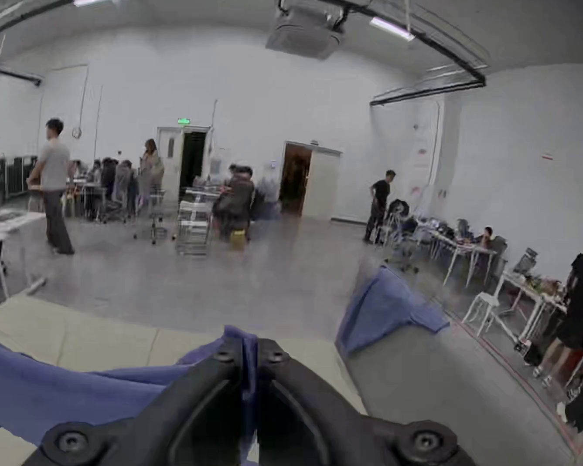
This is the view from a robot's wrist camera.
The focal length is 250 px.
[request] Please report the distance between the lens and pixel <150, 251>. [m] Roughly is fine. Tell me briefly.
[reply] I'd say 3.1 m.
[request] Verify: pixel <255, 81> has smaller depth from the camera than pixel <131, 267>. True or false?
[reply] False.
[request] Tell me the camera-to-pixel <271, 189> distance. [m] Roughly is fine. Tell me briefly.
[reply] 6.7 m or so.
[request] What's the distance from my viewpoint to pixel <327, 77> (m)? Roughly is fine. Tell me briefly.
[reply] It's 6.2 m away.
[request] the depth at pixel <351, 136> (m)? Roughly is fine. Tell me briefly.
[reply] About 6.9 m.
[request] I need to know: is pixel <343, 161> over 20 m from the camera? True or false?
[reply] False.
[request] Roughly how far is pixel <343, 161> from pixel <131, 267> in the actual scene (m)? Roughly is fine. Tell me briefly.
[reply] I get 6.2 m.
